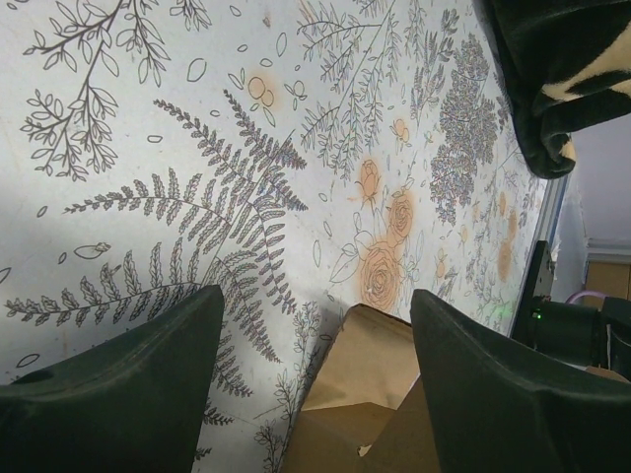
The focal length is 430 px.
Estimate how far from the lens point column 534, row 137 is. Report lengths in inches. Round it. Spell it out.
Sixteen inches
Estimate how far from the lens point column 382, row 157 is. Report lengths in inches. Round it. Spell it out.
Nine inches
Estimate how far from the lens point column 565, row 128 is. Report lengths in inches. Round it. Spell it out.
Fifteen inches
